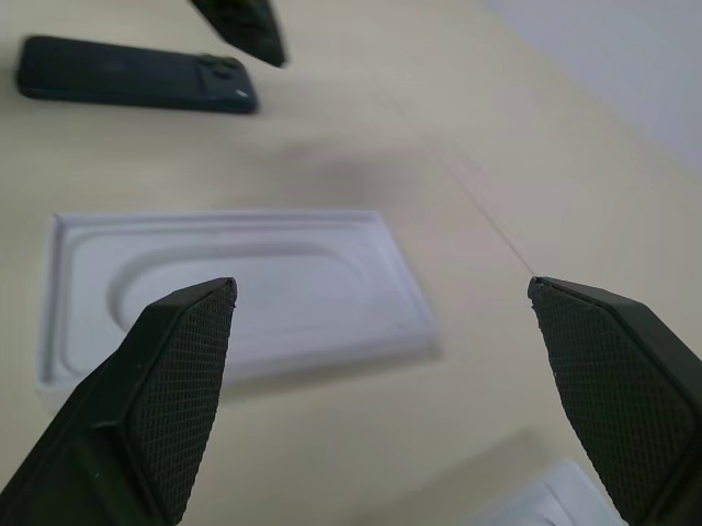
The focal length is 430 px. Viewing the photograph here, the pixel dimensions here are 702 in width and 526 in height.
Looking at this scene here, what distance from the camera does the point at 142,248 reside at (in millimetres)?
234

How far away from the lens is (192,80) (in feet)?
1.127

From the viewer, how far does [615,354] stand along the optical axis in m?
0.070

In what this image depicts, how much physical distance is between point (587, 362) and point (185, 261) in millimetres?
205

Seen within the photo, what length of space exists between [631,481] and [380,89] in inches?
17.16

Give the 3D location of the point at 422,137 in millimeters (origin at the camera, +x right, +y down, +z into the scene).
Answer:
(71, -116, 399)

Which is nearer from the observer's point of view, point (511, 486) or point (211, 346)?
point (211, 346)

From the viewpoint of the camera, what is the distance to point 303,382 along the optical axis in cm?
20.6

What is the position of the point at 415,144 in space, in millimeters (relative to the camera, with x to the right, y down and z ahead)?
(62, -106, 387)

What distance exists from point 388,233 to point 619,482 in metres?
0.232

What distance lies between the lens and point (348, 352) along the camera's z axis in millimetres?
223

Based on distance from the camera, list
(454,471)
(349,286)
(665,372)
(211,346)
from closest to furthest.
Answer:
(665,372)
(211,346)
(454,471)
(349,286)

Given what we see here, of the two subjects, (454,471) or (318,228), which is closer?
(454,471)

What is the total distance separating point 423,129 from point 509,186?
97 mm

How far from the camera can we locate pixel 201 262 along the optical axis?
23.6 centimetres

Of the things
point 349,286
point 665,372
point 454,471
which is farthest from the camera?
point 349,286

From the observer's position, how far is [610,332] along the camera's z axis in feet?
0.234

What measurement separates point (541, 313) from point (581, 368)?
1.9 centimetres

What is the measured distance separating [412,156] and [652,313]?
316 mm

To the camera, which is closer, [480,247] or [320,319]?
[320,319]

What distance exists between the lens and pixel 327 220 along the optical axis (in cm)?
28.7

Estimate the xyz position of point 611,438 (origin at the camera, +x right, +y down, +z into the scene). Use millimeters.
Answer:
(44, 29, 71)

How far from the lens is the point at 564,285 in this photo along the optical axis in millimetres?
89
